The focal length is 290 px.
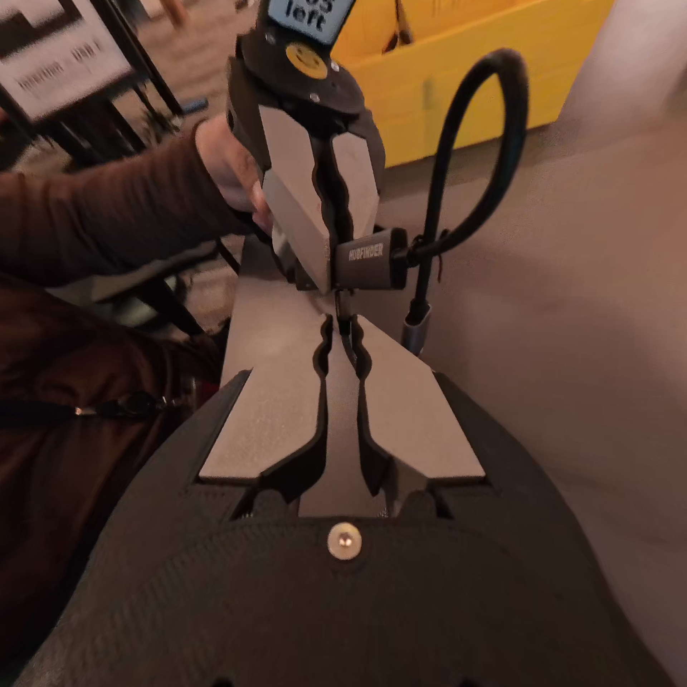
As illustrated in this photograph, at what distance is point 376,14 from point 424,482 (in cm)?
51.6

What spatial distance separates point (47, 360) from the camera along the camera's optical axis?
1.005ft

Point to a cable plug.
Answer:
[344,303]

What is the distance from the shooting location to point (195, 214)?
27.7 cm

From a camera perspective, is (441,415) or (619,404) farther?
(619,404)

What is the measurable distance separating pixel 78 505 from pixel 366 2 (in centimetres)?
62.4

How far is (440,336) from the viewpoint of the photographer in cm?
23.1

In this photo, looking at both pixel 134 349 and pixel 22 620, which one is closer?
pixel 22 620

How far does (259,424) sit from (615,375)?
23.0 cm

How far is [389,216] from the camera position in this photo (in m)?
0.30

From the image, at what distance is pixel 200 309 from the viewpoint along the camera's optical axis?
137.5cm

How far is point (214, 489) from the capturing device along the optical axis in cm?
6.2

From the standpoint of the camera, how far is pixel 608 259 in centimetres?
22.4

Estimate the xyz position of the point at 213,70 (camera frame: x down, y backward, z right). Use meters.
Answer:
(-2.539, -2.683, -1.207)

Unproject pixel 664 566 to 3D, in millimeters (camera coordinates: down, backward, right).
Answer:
(113, -147, 163)

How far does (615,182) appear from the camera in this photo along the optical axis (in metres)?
0.25

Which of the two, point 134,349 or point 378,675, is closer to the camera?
point 378,675

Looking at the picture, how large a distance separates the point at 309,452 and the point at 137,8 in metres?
6.39
